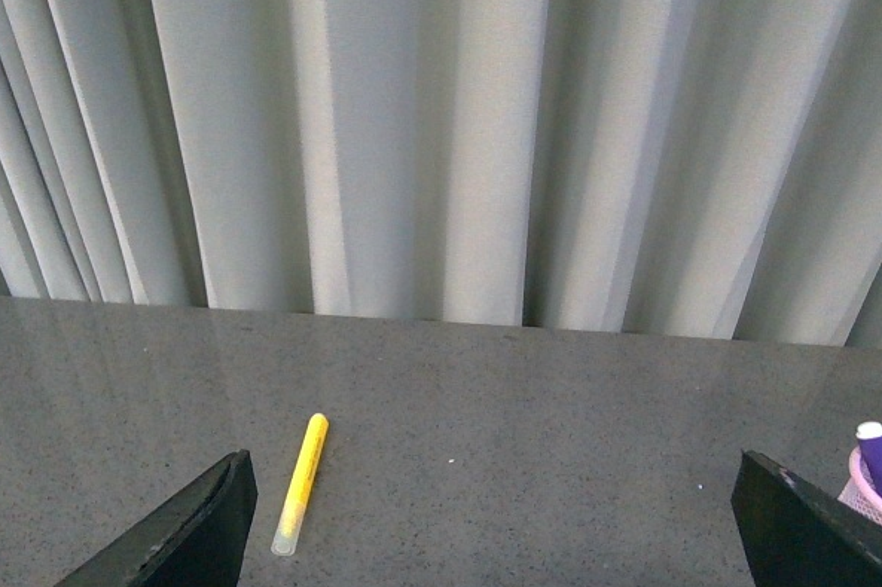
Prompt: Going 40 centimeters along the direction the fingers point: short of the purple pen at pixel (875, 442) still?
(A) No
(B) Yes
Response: (A)

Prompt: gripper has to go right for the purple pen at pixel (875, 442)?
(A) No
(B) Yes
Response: (B)

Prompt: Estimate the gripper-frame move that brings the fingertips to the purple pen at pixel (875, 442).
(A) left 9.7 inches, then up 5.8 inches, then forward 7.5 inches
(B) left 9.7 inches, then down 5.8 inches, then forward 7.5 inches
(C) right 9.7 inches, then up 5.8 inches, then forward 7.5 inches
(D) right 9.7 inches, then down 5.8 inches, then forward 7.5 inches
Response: (D)

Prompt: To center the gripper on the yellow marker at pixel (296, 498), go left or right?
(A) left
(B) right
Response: (A)

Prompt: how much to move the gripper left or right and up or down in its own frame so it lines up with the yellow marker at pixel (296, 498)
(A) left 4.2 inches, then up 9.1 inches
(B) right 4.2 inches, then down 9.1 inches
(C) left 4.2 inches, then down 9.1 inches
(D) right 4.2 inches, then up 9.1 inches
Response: (C)

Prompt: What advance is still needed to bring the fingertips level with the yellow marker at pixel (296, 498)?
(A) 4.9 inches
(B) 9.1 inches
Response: (B)

